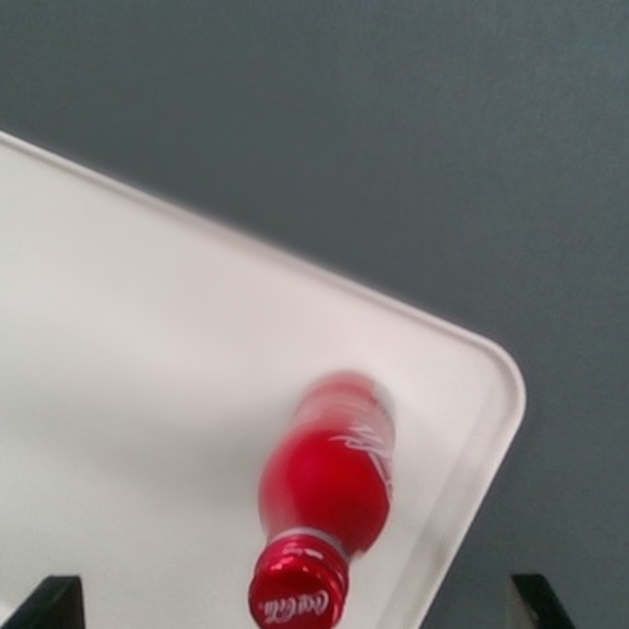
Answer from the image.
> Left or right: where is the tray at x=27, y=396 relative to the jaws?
Left.
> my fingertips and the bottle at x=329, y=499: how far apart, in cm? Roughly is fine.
Around 5 cm.
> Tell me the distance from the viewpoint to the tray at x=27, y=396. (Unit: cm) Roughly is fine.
Around 37 cm.
